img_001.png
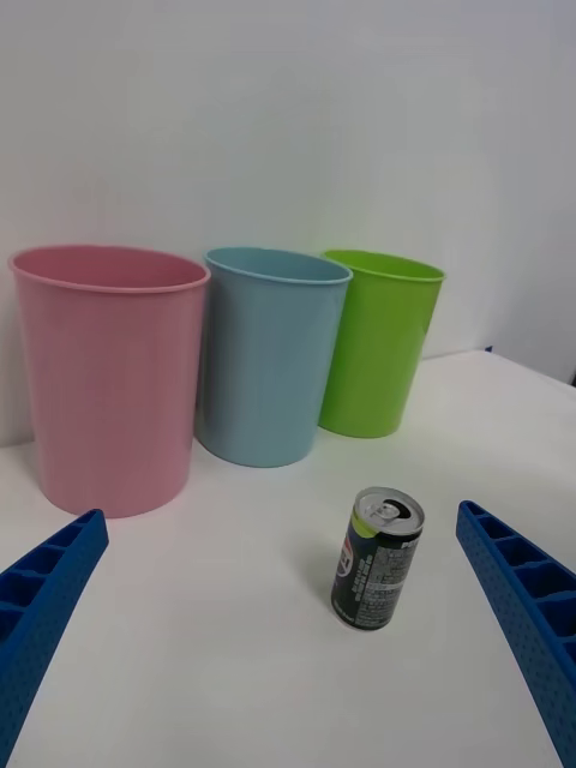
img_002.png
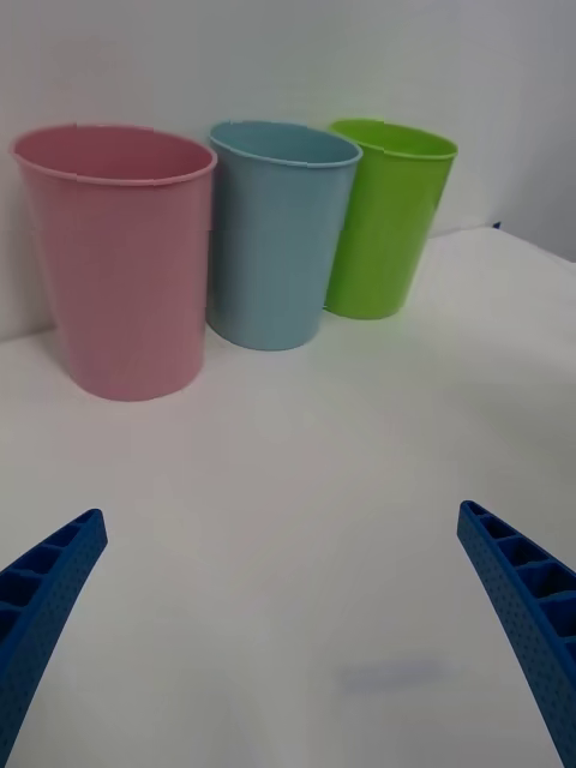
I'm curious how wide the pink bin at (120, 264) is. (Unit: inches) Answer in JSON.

{"estimate_in": 5.7}

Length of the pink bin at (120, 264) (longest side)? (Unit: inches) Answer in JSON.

{"estimate_in": 10.5}

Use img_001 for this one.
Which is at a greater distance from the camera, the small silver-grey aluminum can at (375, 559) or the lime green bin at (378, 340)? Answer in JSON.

{"estimate": "lime green bin"}

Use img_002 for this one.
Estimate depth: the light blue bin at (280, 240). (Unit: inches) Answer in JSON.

{"estimate_in": 19.2}

